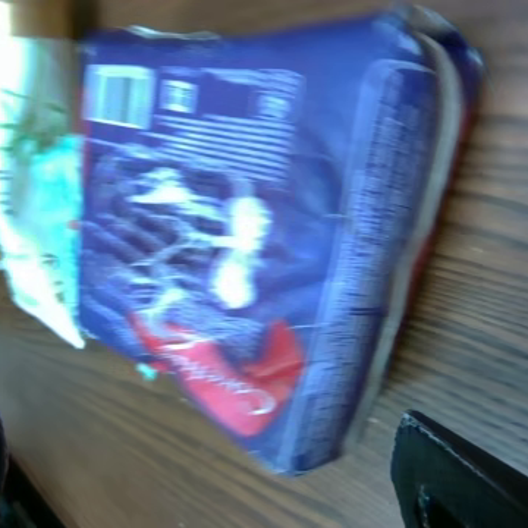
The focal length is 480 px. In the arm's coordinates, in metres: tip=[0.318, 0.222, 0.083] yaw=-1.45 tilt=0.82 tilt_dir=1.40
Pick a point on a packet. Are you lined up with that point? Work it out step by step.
Packet: at (275, 138)
Where the gripper would land if it went straight down: (312, 373)
Error right in the picture ≈ -0.013 m
Error up in the picture ≈ 0.059 m
Picture right, in the arm's axes = (cos(yaw), sin(yaw)) = (cos(-1.45), sin(-1.45)) = (0.121, -0.993)
Picture up, in the arm's axes = (-sin(yaw), cos(yaw)) = (0.993, 0.121)
Move = error right × picture right + error up × picture up = -0.013 × (0.121, -0.993) + 0.059 × (0.993, 0.121) = (0.057, 0.020) m
Goal = tip + move = (0.318, 0.222) + (0.057, 0.020) = (0.375, 0.242) m
Distance to move = √(0.057² + 0.020²) = 0.060 m
Lined up (within 0.02 m)? 0.060 ≥ 0.02, so no
